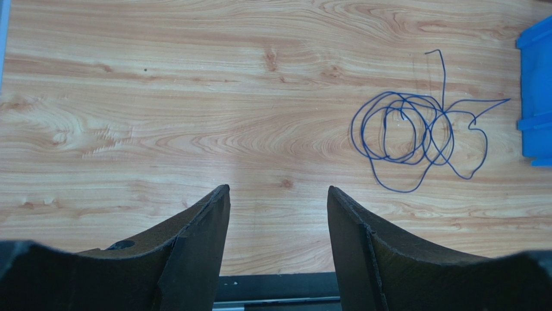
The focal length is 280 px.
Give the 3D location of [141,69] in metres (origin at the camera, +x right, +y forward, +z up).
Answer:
(-0.178, 0.358, 0.114)

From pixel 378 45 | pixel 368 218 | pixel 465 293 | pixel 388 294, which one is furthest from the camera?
pixel 378 45

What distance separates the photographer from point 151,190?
346mm

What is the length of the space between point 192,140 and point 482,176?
42.6 centimetres

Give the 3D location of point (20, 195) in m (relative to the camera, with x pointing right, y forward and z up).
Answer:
(-0.303, 0.323, -0.044)

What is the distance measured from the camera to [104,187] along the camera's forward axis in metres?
0.34

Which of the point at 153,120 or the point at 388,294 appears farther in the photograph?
the point at 153,120

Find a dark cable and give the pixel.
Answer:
(415, 130)

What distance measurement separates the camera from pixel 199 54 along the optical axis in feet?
1.22

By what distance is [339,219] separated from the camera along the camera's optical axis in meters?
0.12

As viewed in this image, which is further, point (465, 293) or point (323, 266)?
point (323, 266)

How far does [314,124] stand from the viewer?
38.7cm

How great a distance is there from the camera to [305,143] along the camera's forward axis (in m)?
0.38

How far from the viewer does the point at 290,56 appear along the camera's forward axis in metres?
0.39

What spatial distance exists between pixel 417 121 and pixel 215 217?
1.257 ft

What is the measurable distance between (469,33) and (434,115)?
0.511 ft

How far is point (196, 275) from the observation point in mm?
91

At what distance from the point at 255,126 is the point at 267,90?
0.05m
